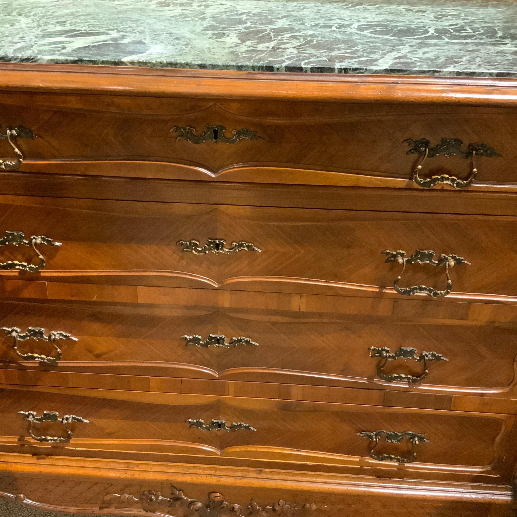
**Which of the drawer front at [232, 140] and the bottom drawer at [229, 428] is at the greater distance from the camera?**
The bottom drawer, I'd say.

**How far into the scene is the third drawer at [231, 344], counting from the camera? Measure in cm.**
The depth is 142.8 cm.

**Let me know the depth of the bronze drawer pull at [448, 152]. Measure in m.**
Estimated at 1.228 m.

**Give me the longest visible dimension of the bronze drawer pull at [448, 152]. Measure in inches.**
5.2 in.

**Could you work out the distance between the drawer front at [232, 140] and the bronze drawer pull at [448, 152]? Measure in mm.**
They're about 313 mm apart.

